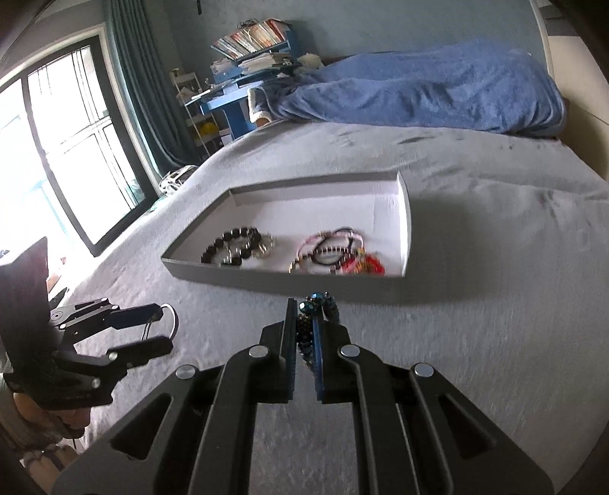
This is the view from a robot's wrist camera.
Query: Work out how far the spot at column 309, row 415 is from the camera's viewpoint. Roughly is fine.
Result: 13 cm.
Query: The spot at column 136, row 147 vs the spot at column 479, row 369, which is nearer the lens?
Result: The nearer one is the spot at column 479, row 369.
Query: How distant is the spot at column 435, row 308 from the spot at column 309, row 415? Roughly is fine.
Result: Straight line: 13 cm.
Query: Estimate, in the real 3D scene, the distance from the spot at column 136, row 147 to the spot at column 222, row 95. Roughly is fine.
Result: About 95 cm, straight-line.
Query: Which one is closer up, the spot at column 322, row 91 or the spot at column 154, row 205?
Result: That would be the spot at column 322, row 91.
